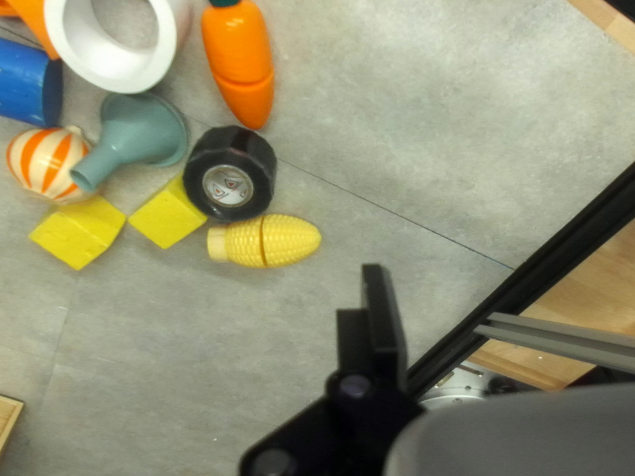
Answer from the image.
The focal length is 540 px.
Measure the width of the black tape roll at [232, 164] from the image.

5.3 centimetres

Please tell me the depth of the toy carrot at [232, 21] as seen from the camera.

27.1 centimetres

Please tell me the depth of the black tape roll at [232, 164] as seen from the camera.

32.4 centimetres

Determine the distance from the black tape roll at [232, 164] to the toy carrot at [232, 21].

8.1 centimetres

